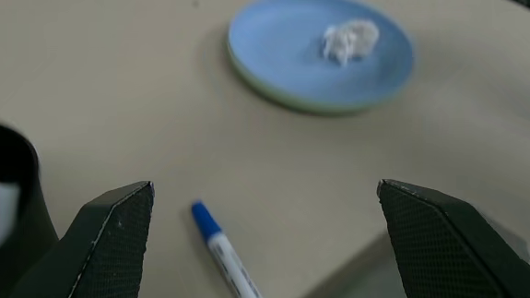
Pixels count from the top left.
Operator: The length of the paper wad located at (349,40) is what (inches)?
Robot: That's around 2.6 inches.
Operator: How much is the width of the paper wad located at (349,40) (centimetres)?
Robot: 4.3 centimetres or so.
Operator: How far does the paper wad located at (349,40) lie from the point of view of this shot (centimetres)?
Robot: Estimated at 38.4 centimetres.
